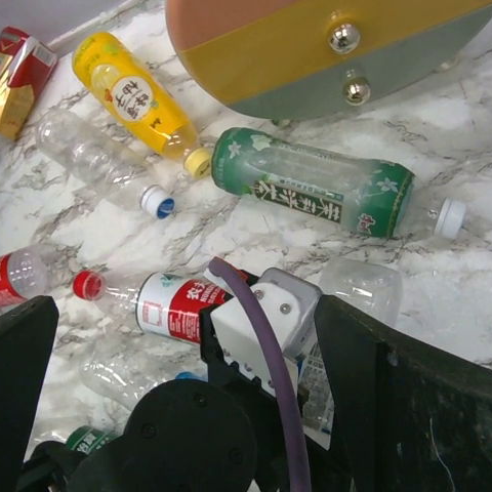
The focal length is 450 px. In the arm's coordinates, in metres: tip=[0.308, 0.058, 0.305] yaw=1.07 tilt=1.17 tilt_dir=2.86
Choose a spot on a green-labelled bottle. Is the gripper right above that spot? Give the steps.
Green-labelled bottle: at (355, 192)
Spot straight below the gripper: (339, 336)
Error right in the image ~ 0.033 m
Error up in the image ~ 0.111 m
Image right, in the arm's axes = (cos(yaw), sin(yaw)) = (cos(1.07), sin(1.07)) = (0.480, 0.877)
Image up, in the arm's axes = (-sin(yaw), cos(yaw)) = (-0.877, 0.480)
Move = error right * image right + error up * image up = 0.033 * (0.480, 0.877) + 0.111 * (-0.877, 0.480) = (-0.082, 0.082) m
Target = tip + move = (0.308, 0.058) + (-0.082, 0.082) = (0.226, 0.140) m
Length of the move = sqrt((-0.082)**2 + 0.082**2) = 0.116 m
Lined up (within 0.02 m)? 0.116 >= 0.02, so no
